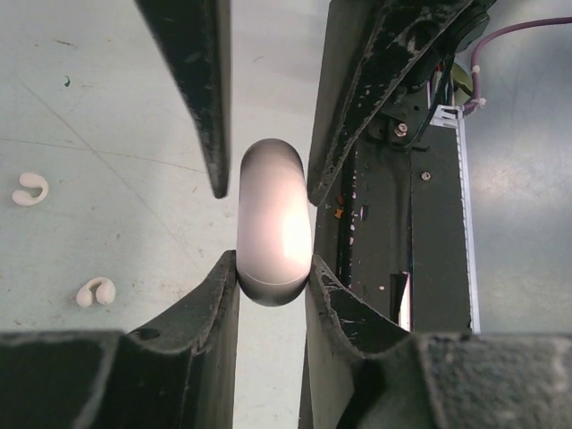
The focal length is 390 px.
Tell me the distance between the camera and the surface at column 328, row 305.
The camera is 94 mm from the surface at column 328, row 305.
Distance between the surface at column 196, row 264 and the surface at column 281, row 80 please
Around 216 mm, point to point.
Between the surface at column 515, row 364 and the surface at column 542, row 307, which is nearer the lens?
Should be the surface at column 515, row 364.
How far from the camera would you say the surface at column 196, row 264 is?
The surface at column 196, row 264 sits about 322 mm away.
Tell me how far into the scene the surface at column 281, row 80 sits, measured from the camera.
Around 410 mm.
